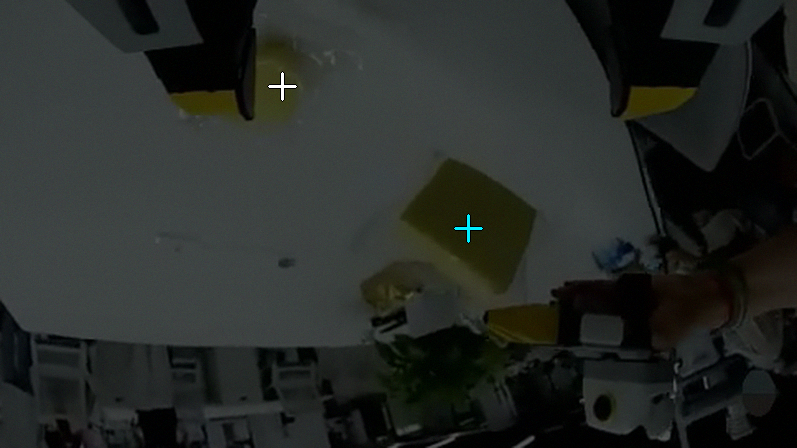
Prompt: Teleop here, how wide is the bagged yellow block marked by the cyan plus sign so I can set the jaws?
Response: Around 3.4 inches.

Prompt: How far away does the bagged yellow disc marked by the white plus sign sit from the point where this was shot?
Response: Around 10.2 inches.

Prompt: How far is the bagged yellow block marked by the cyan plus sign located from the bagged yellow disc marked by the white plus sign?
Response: Around 8.2 inches.

